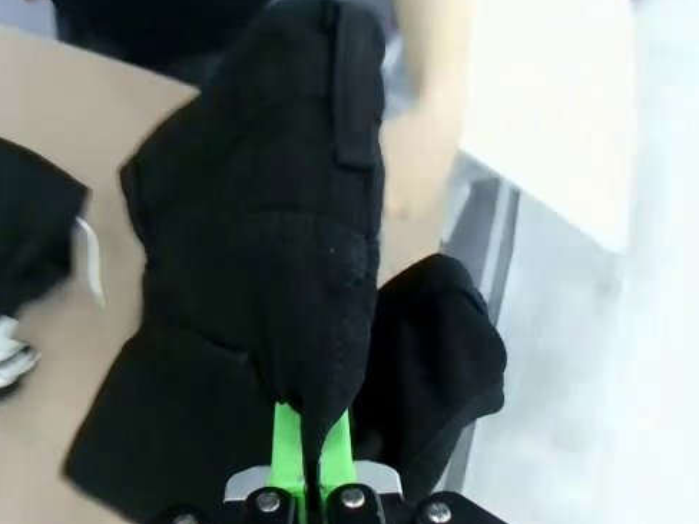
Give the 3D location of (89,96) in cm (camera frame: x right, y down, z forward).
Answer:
(-31.2, -20.6, 55.7)

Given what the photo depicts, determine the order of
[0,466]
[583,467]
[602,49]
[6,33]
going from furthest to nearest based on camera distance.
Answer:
[583,467]
[602,49]
[6,33]
[0,466]

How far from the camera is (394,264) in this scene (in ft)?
2.439

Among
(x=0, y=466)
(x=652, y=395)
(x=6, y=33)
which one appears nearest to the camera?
(x=0, y=466)

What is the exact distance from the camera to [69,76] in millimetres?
545

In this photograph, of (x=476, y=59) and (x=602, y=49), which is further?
(x=602, y=49)

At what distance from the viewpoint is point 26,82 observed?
51.8 centimetres

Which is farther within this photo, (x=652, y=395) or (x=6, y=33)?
(x=652, y=395)

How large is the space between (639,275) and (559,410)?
1.686 feet

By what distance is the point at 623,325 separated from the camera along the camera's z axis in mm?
1478

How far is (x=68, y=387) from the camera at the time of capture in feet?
1.702

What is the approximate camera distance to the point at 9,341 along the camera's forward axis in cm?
48.0

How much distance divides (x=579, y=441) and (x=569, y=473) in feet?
0.345

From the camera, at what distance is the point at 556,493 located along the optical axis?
1462 mm

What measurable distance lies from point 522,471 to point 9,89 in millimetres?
1753

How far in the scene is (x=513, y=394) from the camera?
1.776 metres

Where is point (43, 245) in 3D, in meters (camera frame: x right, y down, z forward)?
(-0.306, -0.022, 0.461)

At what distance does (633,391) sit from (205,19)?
1.453 metres

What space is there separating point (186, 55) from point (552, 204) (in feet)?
2.325

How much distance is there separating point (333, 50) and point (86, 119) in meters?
0.530

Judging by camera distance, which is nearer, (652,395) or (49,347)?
(49,347)

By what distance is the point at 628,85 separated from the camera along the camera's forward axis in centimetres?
118.0

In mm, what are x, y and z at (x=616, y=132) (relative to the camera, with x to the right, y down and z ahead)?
(639, -321, 1116)
